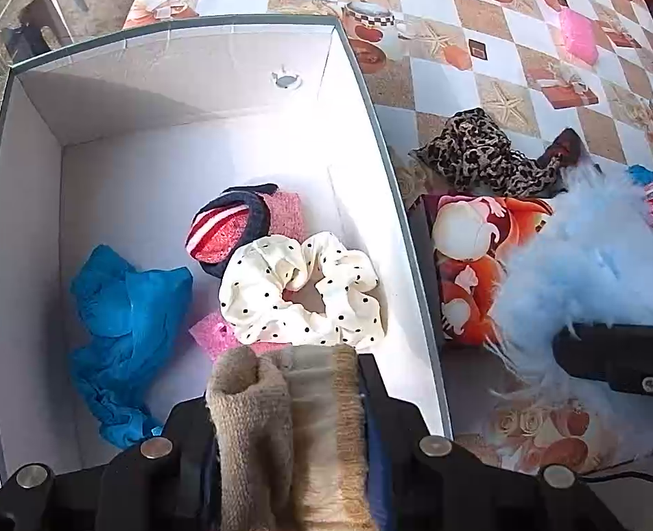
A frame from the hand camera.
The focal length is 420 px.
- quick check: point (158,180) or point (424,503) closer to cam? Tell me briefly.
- Looks like point (424,503).
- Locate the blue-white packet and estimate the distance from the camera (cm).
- I can't find the blue-white packet in this picture.
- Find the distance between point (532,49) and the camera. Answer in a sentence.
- The camera is 38.4 cm from point (532,49).
